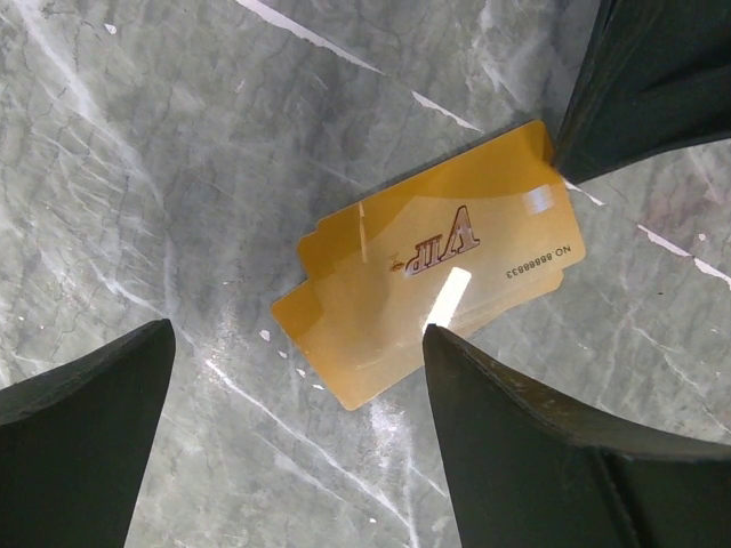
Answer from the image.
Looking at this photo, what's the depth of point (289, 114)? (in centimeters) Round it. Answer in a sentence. Looking through the camera, point (289, 114) is about 17 cm away.
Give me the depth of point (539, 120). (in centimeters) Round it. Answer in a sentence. Point (539, 120) appears at a camera distance of 17 cm.
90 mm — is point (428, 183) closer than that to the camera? No.
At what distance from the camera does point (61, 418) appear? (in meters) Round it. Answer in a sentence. Point (61, 418) lies at roughly 0.08 m from the camera.
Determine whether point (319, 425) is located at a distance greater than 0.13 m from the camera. Yes.
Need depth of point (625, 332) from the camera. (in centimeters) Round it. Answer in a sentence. The distance between the lens and point (625, 332) is 20 cm.
